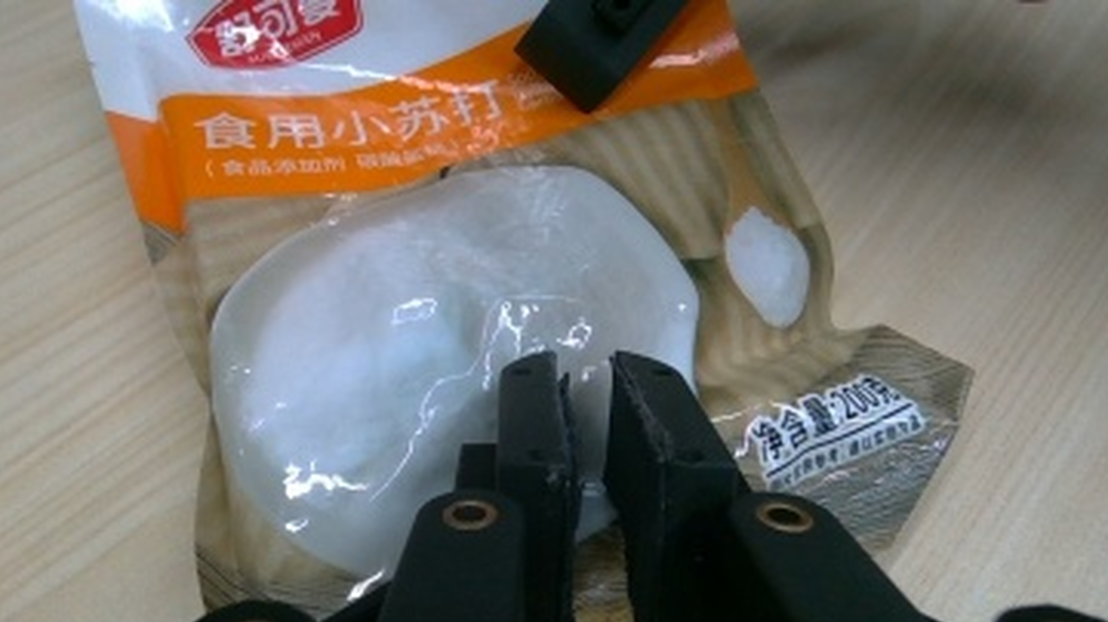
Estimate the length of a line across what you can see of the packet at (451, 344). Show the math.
True size: about 14.2 cm
Opposite edges: (183, 344), (921, 344)
Size in pixels = 921 - 183 = 738 px
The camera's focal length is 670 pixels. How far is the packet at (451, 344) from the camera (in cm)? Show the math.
Depth = focal length * true size / size in pixels = 670 * 14.2 / 738 = 12.9 cm
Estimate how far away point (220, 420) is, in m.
0.097
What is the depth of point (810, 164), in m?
0.178
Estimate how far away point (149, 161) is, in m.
0.137
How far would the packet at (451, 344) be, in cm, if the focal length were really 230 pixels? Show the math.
Depth = focal length * true size / size in pixels = 230 * 14.2 / 738 = 4.4 cm
